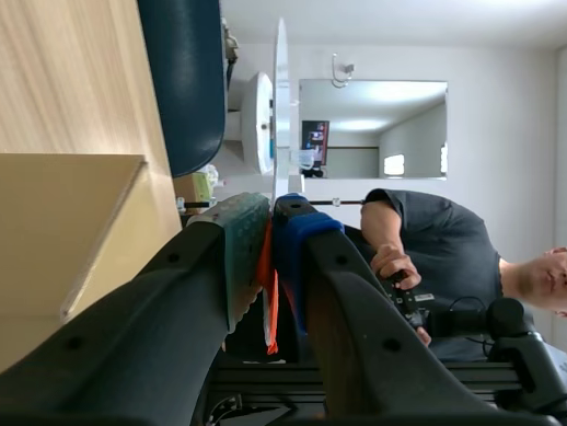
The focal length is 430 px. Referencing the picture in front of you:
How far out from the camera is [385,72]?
8.201 ft

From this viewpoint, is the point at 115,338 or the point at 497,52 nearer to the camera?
the point at 115,338

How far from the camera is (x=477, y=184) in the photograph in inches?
98.47

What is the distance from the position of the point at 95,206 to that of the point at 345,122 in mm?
2696

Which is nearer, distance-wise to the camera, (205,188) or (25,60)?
(25,60)

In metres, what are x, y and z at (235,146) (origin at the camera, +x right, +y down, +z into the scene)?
(-0.261, -0.372, 2.395)

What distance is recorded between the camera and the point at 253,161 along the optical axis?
225.8cm

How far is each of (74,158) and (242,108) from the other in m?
2.095

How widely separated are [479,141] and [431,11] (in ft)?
2.786

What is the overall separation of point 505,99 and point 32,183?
276.2 cm

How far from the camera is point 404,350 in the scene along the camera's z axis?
0.063m

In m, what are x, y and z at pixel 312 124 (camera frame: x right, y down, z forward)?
(0.185, -0.560, 2.687)

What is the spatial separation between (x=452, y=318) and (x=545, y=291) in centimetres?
24.5

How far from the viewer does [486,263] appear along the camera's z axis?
1.086 metres

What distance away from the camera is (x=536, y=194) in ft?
8.104

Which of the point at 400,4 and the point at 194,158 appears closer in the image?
the point at 194,158

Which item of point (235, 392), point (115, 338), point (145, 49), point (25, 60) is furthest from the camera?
point (235, 392)

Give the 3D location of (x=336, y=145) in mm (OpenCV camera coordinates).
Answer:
(348, -444, 2772)

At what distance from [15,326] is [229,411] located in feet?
2.672

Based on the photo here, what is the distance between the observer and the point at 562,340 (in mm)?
2409

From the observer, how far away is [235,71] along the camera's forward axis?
254.7cm

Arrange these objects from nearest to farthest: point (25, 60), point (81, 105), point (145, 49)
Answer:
point (25, 60)
point (81, 105)
point (145, 49)

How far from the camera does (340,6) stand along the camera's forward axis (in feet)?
6.702
